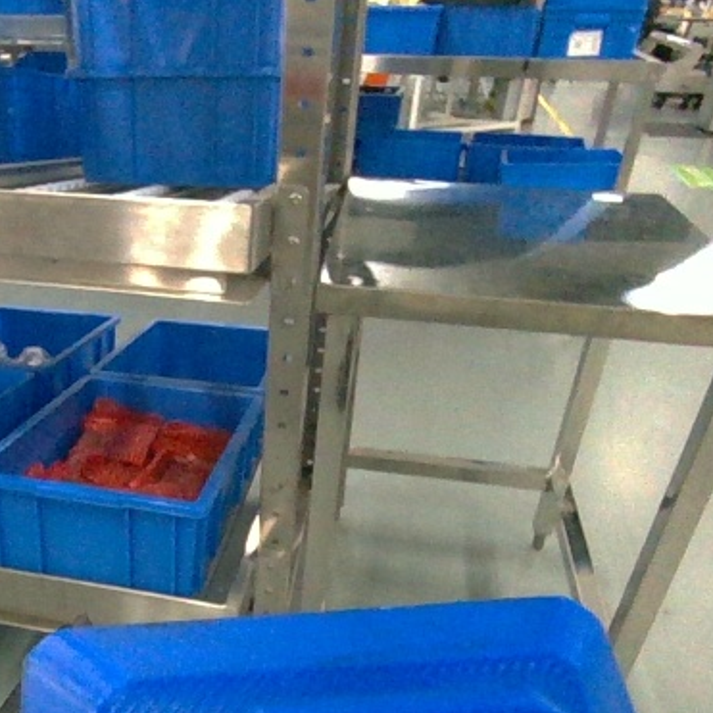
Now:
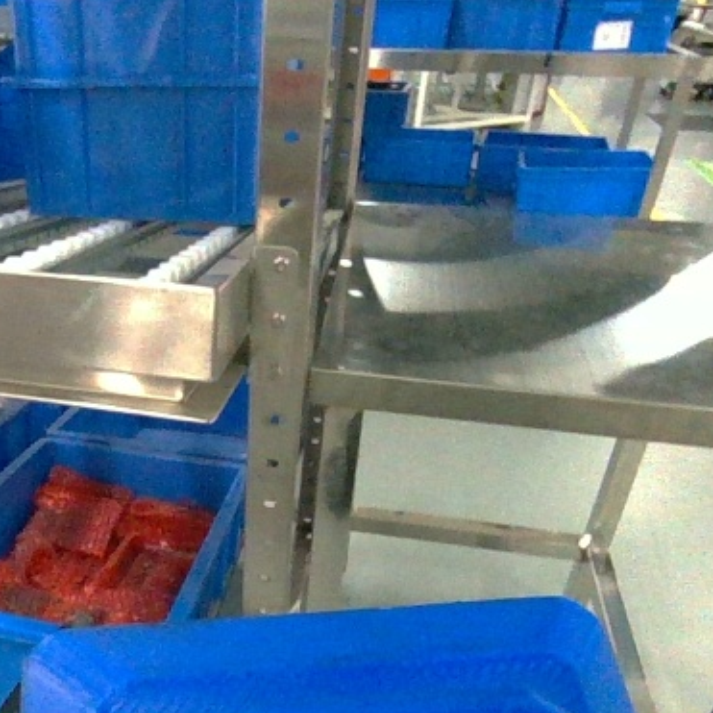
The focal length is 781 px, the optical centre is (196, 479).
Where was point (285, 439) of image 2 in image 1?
[297, 339]
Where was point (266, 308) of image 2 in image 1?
[284, 233]
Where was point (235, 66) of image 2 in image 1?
[256, 59]
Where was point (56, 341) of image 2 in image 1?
[130, 246]
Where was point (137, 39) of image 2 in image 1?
[177, 38]
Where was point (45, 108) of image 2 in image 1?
[101, 94]
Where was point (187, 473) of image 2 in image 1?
[209, 402]
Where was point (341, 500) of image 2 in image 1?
[341, 400]
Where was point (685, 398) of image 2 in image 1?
[596, 303]
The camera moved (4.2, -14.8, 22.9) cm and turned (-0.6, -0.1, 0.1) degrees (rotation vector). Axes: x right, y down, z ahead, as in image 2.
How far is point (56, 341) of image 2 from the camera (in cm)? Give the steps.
In image 1: (130, 246)
Lens distortion: small
Without the rotation = (130, 246) rotated by (0.6, 0.1, -0.1) degrees = (131, 237)
Disparity in y = 237 − 341 = -104 px
Pixels from centre = 237 − 479 = -242 px
Depth = (focal length × move down − pixels from centre × move ahead) ÷ disparity = (781 × (-14.8) − (-242) × 22.9) ÷ (-104) = (-11558.8 − (-5541.8)) ÷ (-104) = -6017 ÷ (-104) = 57.9 cm
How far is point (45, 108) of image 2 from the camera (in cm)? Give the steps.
In image 1: (101, 94)
Lens distortion: small
Without the rotation = (101, 94) rotated by (0.6, 0.1, -0.1) degrees = (101, 84)
Disparity in x = 101 − 45 = 56 px
Pixels from centre = 101 − 196 = -95 px
Depth = (focal length × move right − pixels from centre × move ahead) ÷ disparity = (781 × 4.2 − (-95) × 22.9) ÷ 56 = (3280.2 − (-2175.5)) ÷ 56 = 5455.7 ÷ 56 = 97.4 cm
